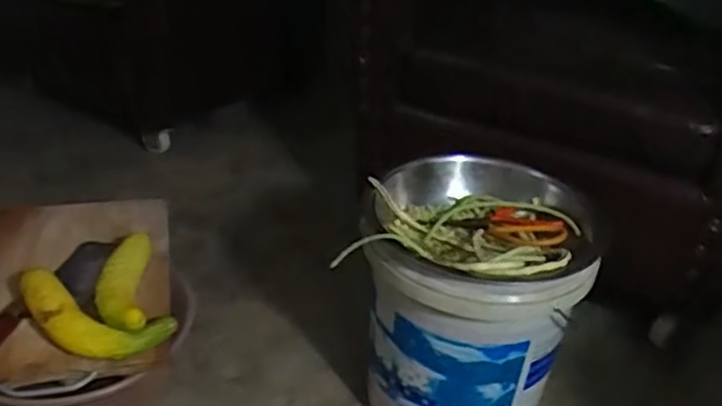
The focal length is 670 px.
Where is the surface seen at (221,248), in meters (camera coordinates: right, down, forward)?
(-0.270, 0.088, 1.290)

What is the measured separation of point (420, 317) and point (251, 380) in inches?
14.54

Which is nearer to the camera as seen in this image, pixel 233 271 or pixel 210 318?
pixel 210 318

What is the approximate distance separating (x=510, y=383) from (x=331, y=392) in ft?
0.982

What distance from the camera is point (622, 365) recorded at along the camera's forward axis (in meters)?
1.096

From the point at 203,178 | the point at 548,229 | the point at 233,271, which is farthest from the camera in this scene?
the point at 203,178

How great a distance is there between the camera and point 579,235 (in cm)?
84.2

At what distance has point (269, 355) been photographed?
1063mm

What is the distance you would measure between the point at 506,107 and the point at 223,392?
69.3 cm

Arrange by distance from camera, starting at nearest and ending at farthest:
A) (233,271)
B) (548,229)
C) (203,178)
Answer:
(548,229)
(233,271)
(203,178)

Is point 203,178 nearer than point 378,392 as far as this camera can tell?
No

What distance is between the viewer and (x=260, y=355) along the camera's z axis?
1058 millimetres

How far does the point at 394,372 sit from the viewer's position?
2.907 feet

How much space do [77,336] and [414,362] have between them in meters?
0.422

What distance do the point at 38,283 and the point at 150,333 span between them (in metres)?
0.162

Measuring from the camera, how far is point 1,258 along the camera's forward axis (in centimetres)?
101.0

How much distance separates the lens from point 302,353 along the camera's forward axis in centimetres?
107.0

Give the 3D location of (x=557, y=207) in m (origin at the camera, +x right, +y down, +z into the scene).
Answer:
(0.258, 0.006, 0.875)

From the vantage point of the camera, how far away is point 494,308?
0.735 meters

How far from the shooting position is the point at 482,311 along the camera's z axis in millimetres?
736

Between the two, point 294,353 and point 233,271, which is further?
point 233,271

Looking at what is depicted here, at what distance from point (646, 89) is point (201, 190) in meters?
0.898

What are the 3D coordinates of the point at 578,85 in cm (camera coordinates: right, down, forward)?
(39.3, -21.3, 120.5)
